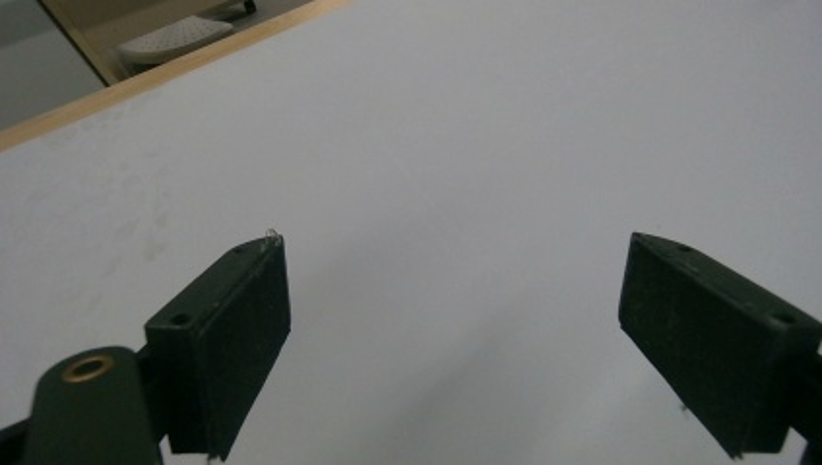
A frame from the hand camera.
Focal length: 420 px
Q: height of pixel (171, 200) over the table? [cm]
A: 0.0 cm
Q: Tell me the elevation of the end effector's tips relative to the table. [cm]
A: 6.5 cm
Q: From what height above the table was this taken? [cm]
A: 15.8 cm
